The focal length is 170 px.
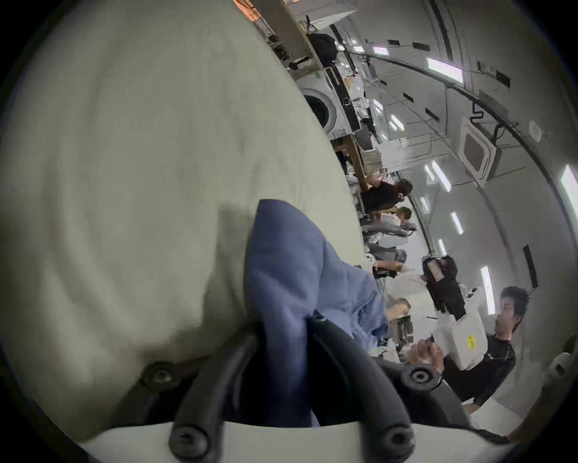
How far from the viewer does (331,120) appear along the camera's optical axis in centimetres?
112.9

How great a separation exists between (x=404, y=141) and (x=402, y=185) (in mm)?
5830

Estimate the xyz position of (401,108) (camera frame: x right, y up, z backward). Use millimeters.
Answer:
(5171, 5685, -5417)

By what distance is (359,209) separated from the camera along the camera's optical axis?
1438 millimetres

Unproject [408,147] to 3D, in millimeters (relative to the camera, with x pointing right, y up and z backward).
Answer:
(4589, 3251, -5007)

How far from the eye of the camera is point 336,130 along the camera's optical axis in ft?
3.936

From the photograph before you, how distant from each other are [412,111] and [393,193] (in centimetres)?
742.7

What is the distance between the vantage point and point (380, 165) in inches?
58.43

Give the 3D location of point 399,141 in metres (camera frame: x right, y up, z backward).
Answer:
(4.349, 3.586, -5.275)

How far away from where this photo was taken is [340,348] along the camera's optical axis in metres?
0.064

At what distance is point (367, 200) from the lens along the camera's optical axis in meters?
1.648

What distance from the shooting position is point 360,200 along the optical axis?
143.9 cm

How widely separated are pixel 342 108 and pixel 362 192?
926 mm

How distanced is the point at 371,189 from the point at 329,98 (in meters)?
1.023

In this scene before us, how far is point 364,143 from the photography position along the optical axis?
157.7 centimetres

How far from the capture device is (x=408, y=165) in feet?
18.059

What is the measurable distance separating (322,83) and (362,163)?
0.837 m

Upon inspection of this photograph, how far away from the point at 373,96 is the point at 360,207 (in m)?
8.261
